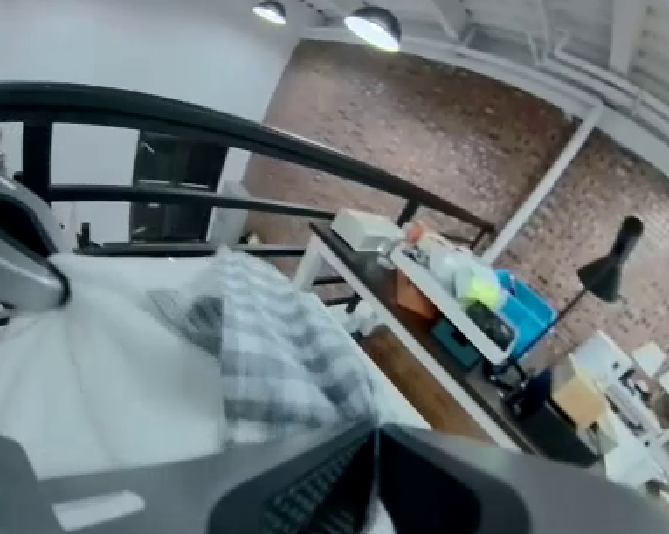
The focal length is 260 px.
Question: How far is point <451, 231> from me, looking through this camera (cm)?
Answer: about 272.5 cm

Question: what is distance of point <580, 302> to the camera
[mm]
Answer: about 1749 mm

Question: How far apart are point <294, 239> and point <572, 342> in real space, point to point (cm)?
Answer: about 432.5 cm

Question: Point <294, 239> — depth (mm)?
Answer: about 4772 mm

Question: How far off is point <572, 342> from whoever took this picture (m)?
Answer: about 1.776 m

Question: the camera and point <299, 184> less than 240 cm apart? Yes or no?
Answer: no

